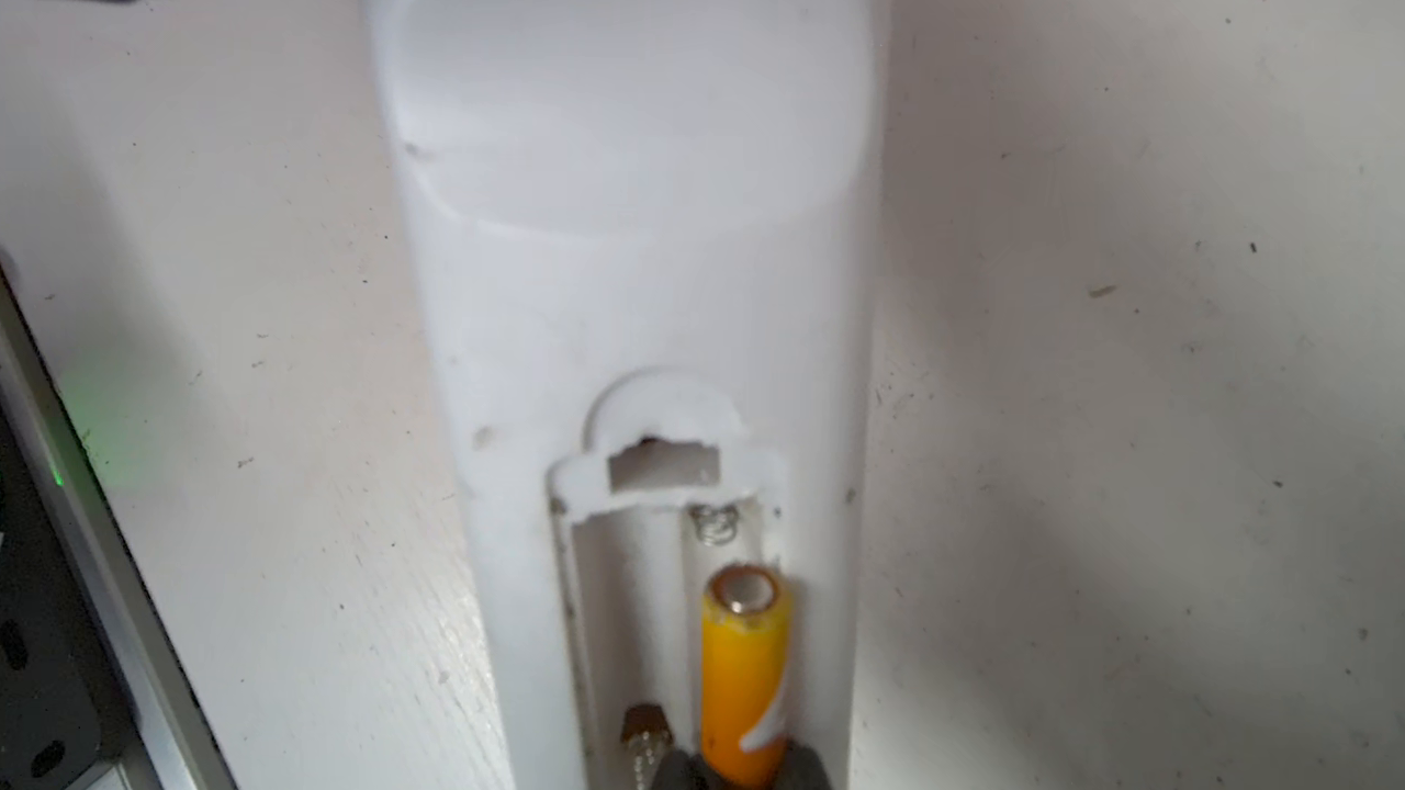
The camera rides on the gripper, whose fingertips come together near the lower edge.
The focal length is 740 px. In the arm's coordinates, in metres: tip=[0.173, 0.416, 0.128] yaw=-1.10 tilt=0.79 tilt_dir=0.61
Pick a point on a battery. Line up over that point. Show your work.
Battery: pixel (746, 608)
Going straight down, the gripper lands at: (731, 784)
Error right in the image ≈ 0.005 m
Error up in the image ≈ 0.020 m
Image right, in the arm's axes = (cos(yaw), sin(yaw)) = (cos(-1.10), sin(-1.10)) = (0.454, -0.891)
Image up, in the arm's axes = (-sin(yaw), cos(yaw)) = (0.891, 0.454)
Move = error right × image right + error up × image up = 0.005 × (0.454, -0.891) + 0.020 × (0.891, 0.454) = (0.020, 0.005) m
Target = tip + move = (0.173, 0.416) + (0.020, 0.005) = (0.193, 0.421) m
Length of the move = √(0.020² + 0.005²) = 0.021 m
Lined up already (within 0.02 m)? 0.021 ≥ 0.02, so no
